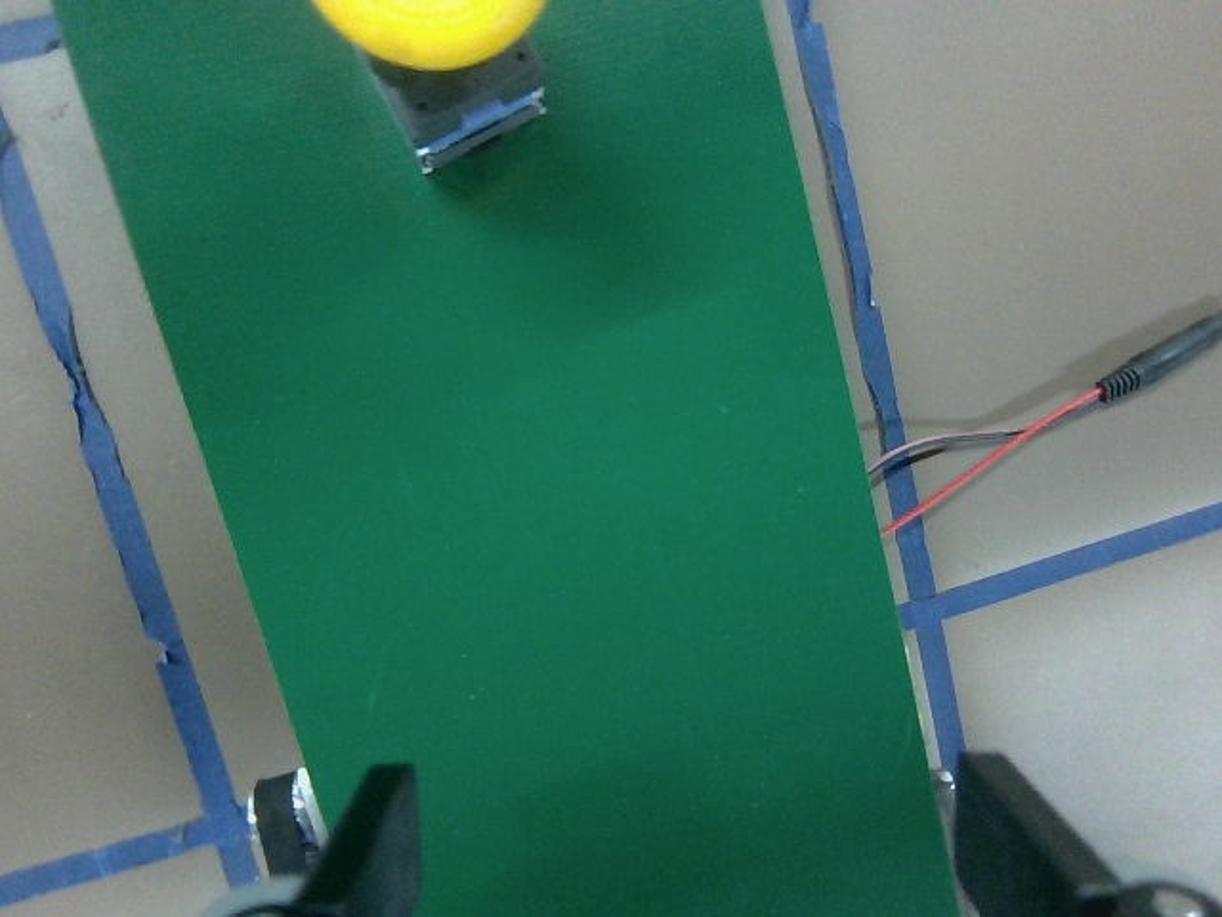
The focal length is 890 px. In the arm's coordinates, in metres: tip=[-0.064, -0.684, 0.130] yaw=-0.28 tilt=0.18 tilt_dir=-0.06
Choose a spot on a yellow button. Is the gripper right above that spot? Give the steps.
Yellow button: pixel (409, 33)
Where the gripper would land: (621, 676)
Offset right in the picture ≈ -0.042 m
Offset up in the picture ≈ 0.123 m
Picture right, in the arm's axes = (cos(yaw), sin(yaw)) = (cos(-0.28), sin(-0.28)) = (0.961, -0.276)
Picture up, in the arm's axes = (-sin(yaw), cos(yaw)) = (0.276, 0.961)
Move = offset right * picture right + offset up * picture up = -0.042 * (0.961, -0.276) + 0.123 * (0.276, 0.961) = (-0.006, 0.130) m
Goal = tip + move = (-0.064, -0.684) + (-0.006, 0.130) = (-0.070, -0.554) m
Distance to move = sqrt((-0.006)^2 + 0.130^2) = 0.130 m
Lined up (within 0.02 m)? 0.130 >= 0.02, so no
